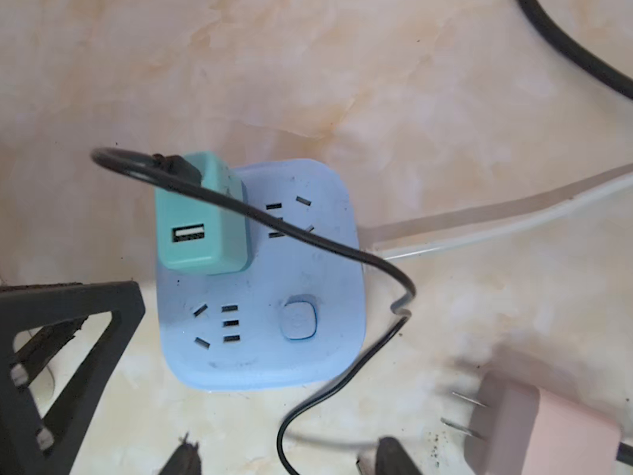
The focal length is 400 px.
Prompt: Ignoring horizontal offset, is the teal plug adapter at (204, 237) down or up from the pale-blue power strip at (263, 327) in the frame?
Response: up

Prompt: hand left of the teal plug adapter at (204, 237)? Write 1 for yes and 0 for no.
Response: 0

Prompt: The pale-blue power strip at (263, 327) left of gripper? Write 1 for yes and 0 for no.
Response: 1

